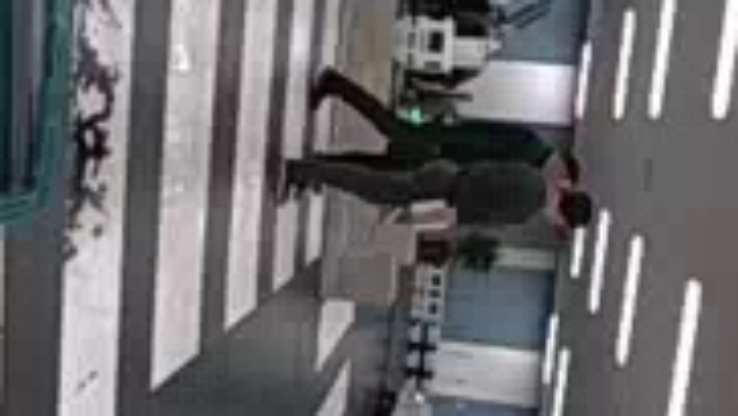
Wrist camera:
The depth of the point at (148, 246) is 3.1 metres.
The depth of the point at (495, 258) is 14.2 metres.
The depth of the point at (642, 234) is 8.5 metres.
The depth of the point at (112, 99) is 2.6 metres.
The depth of the point at (140, 104) is 2.9 metres.
